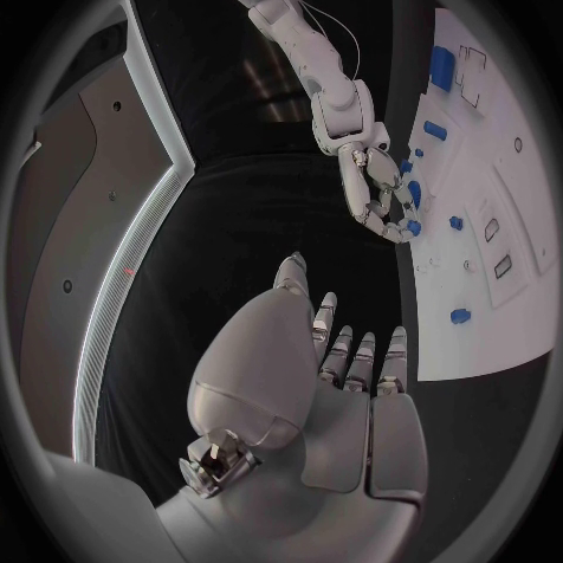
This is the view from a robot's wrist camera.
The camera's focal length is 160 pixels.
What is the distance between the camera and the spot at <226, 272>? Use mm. Approximately 629 millimeters.
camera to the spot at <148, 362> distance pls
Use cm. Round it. Looks like 53 centimeters.
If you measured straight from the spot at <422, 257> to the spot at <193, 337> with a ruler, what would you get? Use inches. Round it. 28 inches
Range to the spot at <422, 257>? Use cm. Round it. Somewhere near 23 centimeters.
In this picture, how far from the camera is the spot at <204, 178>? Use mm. 875 millimeters, roughly.
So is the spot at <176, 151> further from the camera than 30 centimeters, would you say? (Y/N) Y
